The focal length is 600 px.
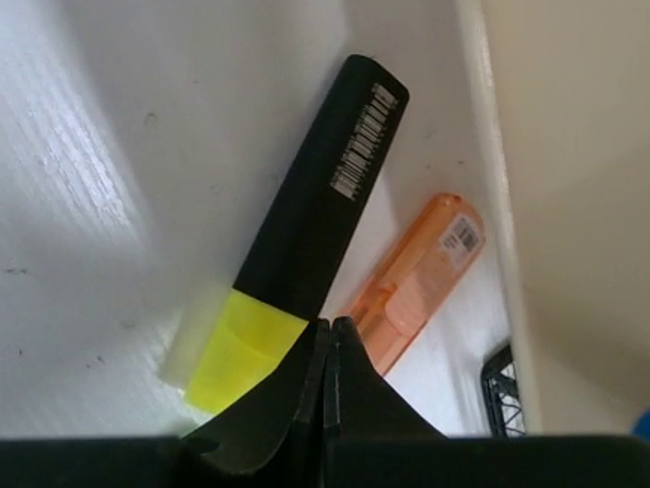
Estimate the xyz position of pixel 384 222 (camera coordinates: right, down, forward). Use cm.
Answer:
(1.9, -0.7, 19.1)

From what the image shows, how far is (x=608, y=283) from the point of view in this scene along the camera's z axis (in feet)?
0.287

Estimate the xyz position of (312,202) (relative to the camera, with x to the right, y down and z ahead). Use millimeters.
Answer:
(-3, -11, 159)

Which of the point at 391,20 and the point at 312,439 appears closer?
the point at 312,439

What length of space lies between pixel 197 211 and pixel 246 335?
0.112 feet

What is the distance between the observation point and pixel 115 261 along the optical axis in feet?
0.475

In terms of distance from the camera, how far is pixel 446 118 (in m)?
0.196

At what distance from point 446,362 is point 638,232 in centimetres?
15.1

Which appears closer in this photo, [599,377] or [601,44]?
[601,44]

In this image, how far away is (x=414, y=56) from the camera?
183 mm

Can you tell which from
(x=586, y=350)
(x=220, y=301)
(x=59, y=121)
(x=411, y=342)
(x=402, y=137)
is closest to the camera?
(x=586, y=350)

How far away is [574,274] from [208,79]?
99 millimetres

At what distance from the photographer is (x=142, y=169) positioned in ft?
0.472

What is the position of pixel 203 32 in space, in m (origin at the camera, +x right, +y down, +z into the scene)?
(-0.029, -0.051, 0.145)

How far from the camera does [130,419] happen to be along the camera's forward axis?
0.156 meters

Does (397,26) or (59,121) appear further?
(397,26)

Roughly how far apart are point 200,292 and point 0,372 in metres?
0.049

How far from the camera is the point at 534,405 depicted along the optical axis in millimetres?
112

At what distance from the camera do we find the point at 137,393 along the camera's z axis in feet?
0.511

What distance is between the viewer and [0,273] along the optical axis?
0.131 meters

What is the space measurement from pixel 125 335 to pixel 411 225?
3.75 inches

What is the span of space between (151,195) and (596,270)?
0.103 m

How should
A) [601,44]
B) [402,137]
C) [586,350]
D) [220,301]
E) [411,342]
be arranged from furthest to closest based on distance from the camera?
[411,342] > [402,137] > [220,301] > [586,350] > [601,44]
